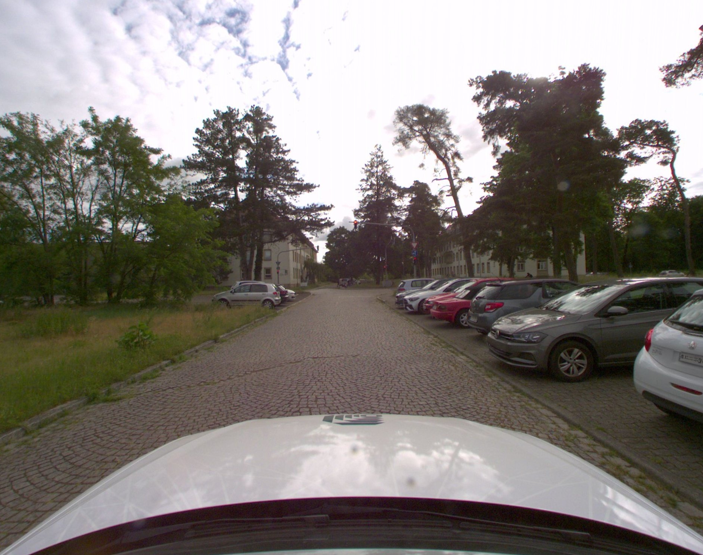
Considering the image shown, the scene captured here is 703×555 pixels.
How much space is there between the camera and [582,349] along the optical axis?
5.40 meters

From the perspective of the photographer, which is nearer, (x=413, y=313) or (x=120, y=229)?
(x=413, y=313)

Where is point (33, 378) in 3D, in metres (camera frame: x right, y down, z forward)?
(-4.60, 1.44, 5.20)

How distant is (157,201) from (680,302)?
66.9 ft

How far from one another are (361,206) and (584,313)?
62714mm

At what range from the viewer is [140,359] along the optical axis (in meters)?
6.79

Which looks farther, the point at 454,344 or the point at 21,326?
the point at 21,326

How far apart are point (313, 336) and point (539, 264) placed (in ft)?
265

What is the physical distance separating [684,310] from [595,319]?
6.27 feet

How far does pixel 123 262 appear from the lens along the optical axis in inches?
764

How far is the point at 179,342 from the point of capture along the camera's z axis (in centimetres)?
850

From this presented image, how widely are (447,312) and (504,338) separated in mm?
5065

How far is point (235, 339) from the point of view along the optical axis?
10.2m

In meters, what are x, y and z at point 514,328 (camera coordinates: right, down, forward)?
(2.56, 0.79, 5.75)

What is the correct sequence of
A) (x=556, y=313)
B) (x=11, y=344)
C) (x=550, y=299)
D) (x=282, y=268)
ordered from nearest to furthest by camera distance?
1. (x=556, y=313)
2. (x=550, y=299)
3. (x=11, y=344)
4. (x=282, y=268)

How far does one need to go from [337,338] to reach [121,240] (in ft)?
39.4

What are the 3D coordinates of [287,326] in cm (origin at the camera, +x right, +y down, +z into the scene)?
(-219, 163, 1236)

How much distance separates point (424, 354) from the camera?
746 centimetres

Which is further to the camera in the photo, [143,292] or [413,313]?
[143,292]

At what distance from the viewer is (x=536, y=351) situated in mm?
5424

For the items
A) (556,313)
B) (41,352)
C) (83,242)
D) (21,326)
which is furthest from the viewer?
(83,242)

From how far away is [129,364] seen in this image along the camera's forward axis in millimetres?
6457

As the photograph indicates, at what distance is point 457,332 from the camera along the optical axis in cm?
1035
